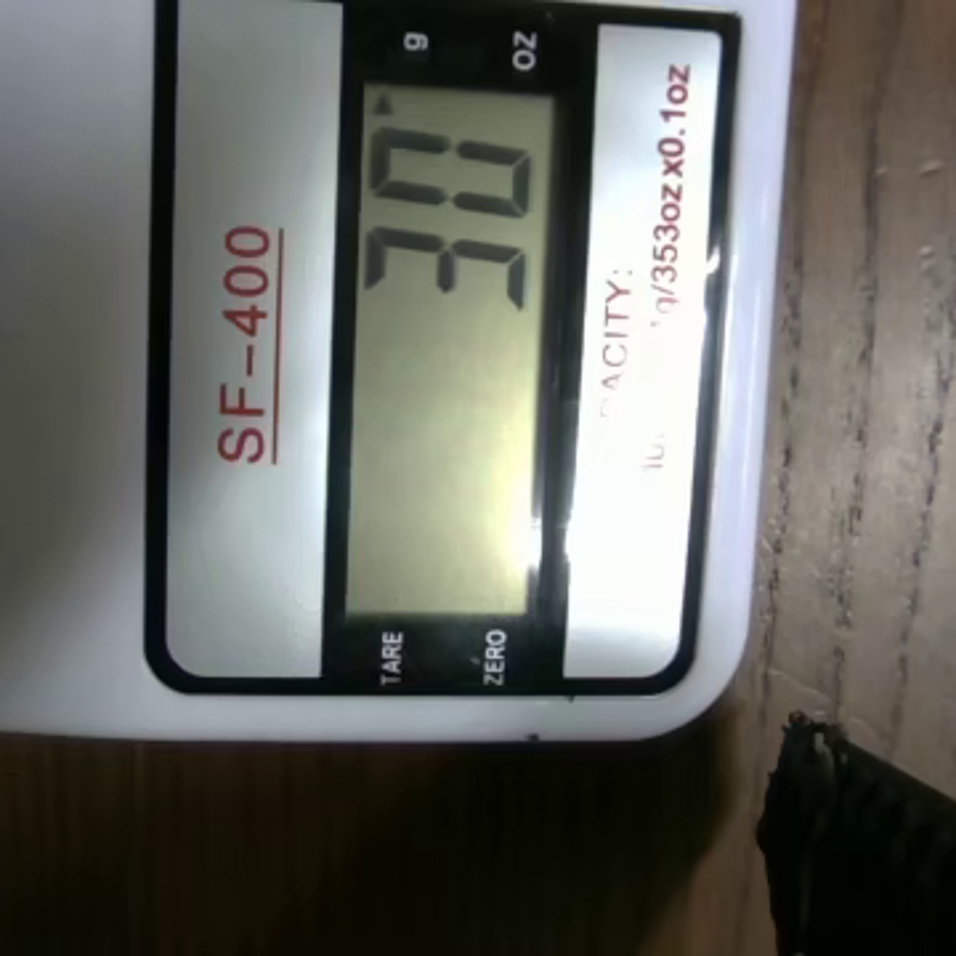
Q: What is the projected distance from the fingertips to the display at (450,346) along the approach direction?
A: roughly 1.3 cm
Q: which direction should the robot hand go, and how much, to face the display at (450,346) straight on
A: 0.9 cm right, then 4.6 cm up
